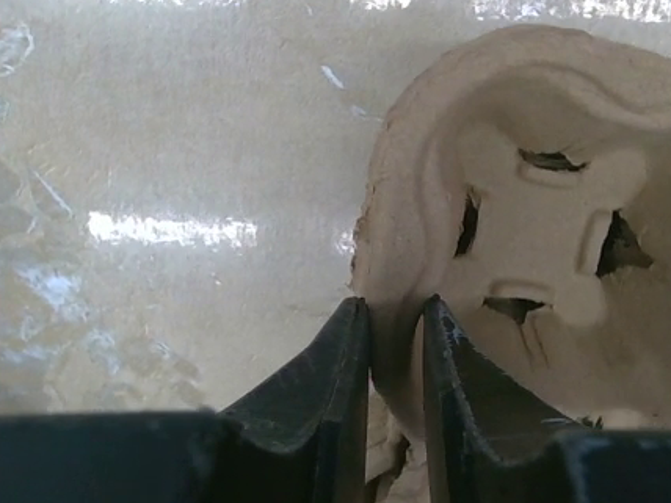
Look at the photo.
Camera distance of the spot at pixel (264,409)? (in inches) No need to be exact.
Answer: 3 in
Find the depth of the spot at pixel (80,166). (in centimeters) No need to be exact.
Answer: 24 cm
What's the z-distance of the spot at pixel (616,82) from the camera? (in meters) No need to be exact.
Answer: 0.13 m
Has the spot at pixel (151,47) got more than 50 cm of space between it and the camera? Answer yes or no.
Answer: no
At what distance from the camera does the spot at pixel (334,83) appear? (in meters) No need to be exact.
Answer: 0.21 m
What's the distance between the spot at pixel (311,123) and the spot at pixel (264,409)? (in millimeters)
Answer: 150 mm
